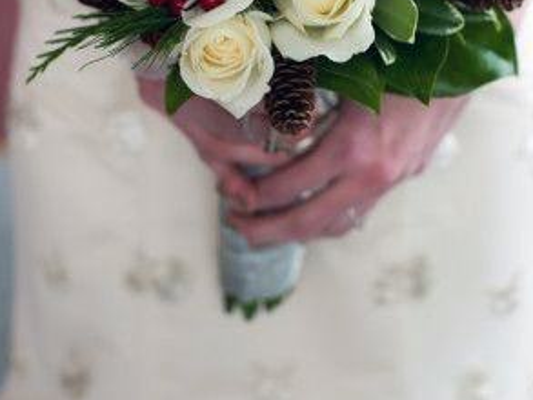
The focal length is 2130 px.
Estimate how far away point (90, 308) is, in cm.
137.9
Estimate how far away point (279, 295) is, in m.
1.331
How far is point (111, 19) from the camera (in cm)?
106.0
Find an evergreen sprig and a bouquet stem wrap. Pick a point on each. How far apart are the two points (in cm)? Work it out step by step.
Evergreen sprig: at (102, 33), depth ≈ 105.3 cm
Bouquet stem wrap: at (273, 260), depth ≈ 128.9 cm
Offset across the image ≈ 16.5 cm
Depth offset = 128.9 − 105.3 = 23.6 cm
Distance = √(offset across the image² + depth offset²) = √(16.5² + 23.6²) = 28.8 cm
